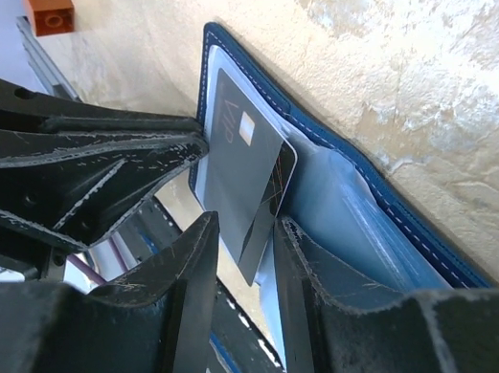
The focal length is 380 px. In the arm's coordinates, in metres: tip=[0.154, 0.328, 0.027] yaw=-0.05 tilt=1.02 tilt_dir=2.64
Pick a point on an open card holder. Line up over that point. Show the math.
Open card holder: at (368, 223)
Where the gripper would land: (252, 216)
Error right in the picture ≈ 0.052 m
Error up in the picture ≈ 0.027 m
Picture right, in the arm's axes = (cos(yaw), sin(yaw)) = (cos(-0.05), sin(-0.05)) = (0.999, -0.050)
Picture up, in the arm's axes = (-sin(yaw), cos(yaw)) = (0.050, 0.999)
Move = error right × picture right + error up × picture up = 0.052 × (0.999, -0.050) + 0.027 × (0.050, 0.999) = (0.053, 0.024) m
Goal = tip + move = (0.154, 0.328) + (0.053, 0.024) = (0.207, 0.352) m
Distance to move = √(0.053² + 0.024²) = 0.058 m
Already lined up (within 0.02 m)? 0.058 ≥ 0.02, so no
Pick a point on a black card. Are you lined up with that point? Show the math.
Black card: at (237, 164)
Where the gripper would land: (252, 216)
Error right in the picture ≈ -0.013 m
Error up in the picture ≈ 0.017 m
Picture right, in the arm's axes = (cos(yaw), sin(yaw)) = (cos(-0.05), sin(-0.05)) = (0.999, -0.050)
Picture up, in the arm's axes = (-sin(yaw), cos(yaw)) = (0.050, 0.999)
Move = error right × picture right + error up × picture up = -0.013 × (0.999, -0.050) + 0.017 × (0.050, 0.999) = (-0.012, 0.018) m
Goal = tip + move = (0.154, 0.328) + (-0.012, 0.018) = (0.142, 0.346) m
Distance to move = √((-0.012)² + 0.018²) = 0.022 m
Lined up (within 0.02 m)? 0.022 ≥ 0.02, so no
